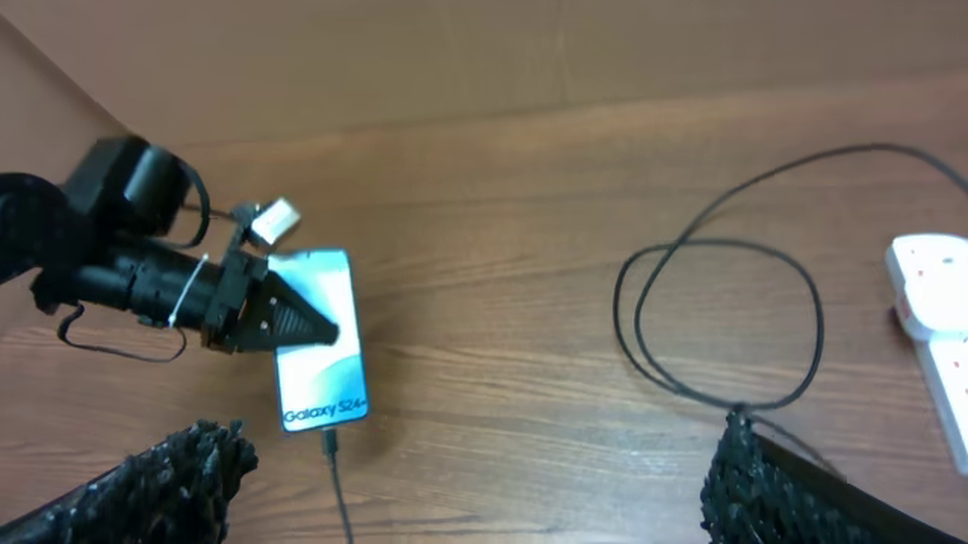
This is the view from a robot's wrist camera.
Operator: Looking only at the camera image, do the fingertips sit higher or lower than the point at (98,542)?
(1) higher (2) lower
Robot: (1) higher
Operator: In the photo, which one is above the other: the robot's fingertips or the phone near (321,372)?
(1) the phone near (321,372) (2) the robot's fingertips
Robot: (1) the phone near (321,372)
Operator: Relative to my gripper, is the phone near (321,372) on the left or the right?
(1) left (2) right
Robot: (1) left
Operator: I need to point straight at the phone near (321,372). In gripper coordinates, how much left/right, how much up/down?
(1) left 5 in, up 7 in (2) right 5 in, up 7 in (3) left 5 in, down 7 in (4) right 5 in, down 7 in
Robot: (3) left 5 in, down 7 in
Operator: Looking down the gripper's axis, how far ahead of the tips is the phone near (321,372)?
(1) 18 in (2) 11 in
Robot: (2) 11 in
